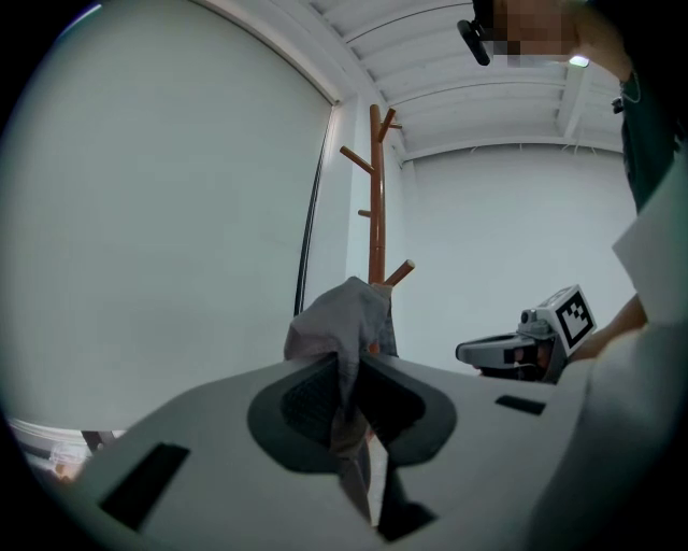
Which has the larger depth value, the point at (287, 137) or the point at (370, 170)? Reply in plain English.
Between the point at (287, 137) and the point at (370, 170), the object deeper in the scene is the point at (287, 137).
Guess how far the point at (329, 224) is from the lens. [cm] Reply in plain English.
The distance from the camera to the point at (329, 224) is 72.1 cm.
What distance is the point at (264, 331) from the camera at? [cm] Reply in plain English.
The camera depth at the point at (264, 331) is 61.3 cm.
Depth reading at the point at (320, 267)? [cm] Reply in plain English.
Seen from the camera, the point at (320, 267) lies at a depth of 73.3 cm.
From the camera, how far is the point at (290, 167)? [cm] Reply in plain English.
Judging by eye, the point at (290, 167) is 67.2 cm from the camera.
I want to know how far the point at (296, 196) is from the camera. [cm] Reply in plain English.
The depth of the point at (296, 196) is 71.4 cm.
